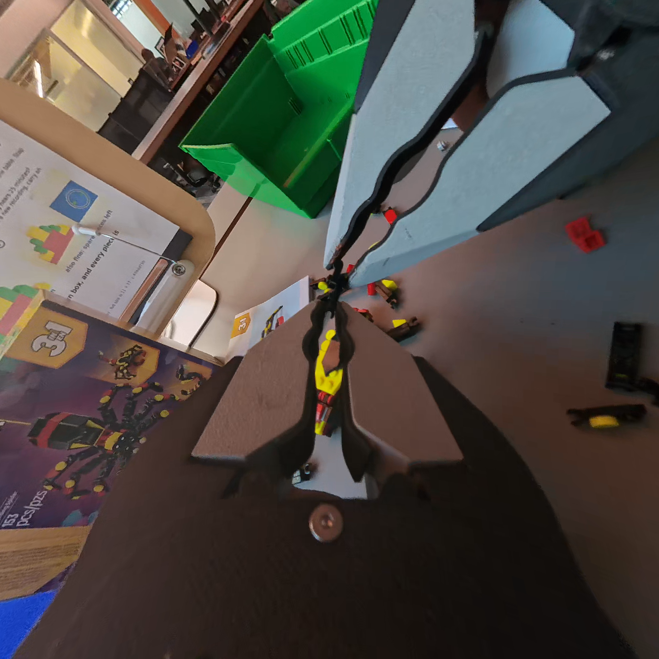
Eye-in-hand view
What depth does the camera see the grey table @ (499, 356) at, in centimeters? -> About 14 cm from the camera.
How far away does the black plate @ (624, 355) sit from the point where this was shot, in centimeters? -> Its depth is about 11 cm.
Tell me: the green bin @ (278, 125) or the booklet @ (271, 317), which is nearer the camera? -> Looks like the booklet.
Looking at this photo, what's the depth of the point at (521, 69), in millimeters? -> I'd say 92 mm.
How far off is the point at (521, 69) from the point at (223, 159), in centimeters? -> It comes to 29 cm.
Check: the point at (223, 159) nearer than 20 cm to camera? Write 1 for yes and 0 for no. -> 0
